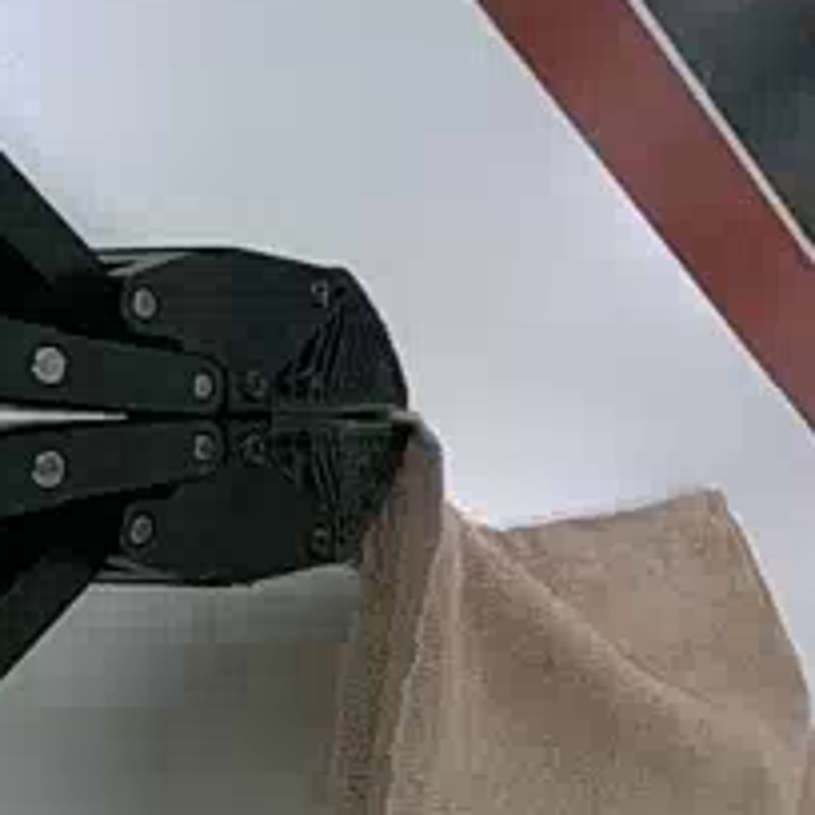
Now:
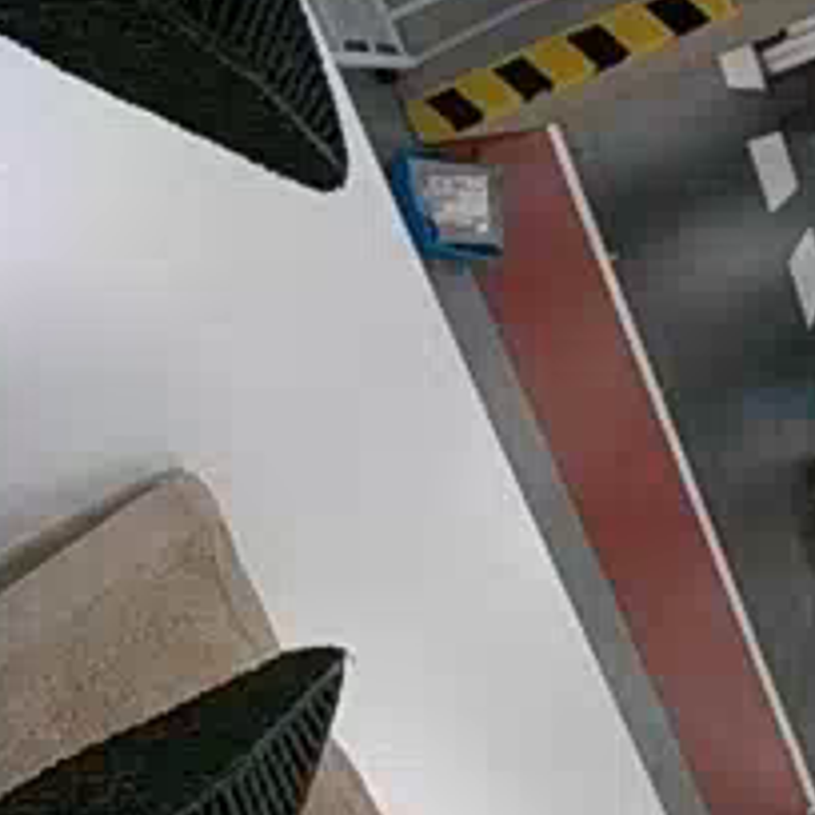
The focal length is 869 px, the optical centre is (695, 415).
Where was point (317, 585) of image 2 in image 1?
[283, 81]
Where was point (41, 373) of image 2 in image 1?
out of view
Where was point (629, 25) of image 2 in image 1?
out of view
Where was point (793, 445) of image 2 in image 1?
out of view
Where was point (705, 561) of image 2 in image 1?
[792, 251]
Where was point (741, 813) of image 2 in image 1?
out of view
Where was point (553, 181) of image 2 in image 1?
out of view
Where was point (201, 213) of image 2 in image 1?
out of view
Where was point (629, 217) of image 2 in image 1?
out of view
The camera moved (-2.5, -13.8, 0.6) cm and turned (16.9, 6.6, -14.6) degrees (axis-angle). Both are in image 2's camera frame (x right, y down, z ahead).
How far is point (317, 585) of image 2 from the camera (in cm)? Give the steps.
Same point in image 1: (283, 81)
Lens distortion: small
Corrected for the turn = (283, 81) rotated by (-16.9, -6.6, 14.6) degrees = (260, 239)
Shift in y = 239 − 585 = -346 px
Pixels from centre = 239 − 415 = -176 px
Depth = (focal length × move down − pixels from centre × move ahead) ÷ shift = (869 × (-13.8) − (-176) × 0.6) ÷ (-346) = (-11992.2 − (-105.6)) ÷ (-346) = -11886.6 ÷ (-346) = 34.4 cm
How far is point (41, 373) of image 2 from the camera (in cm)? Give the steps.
Same point in image 1: out of view, so can't triangulate
Depth ≈ 25.8 cm
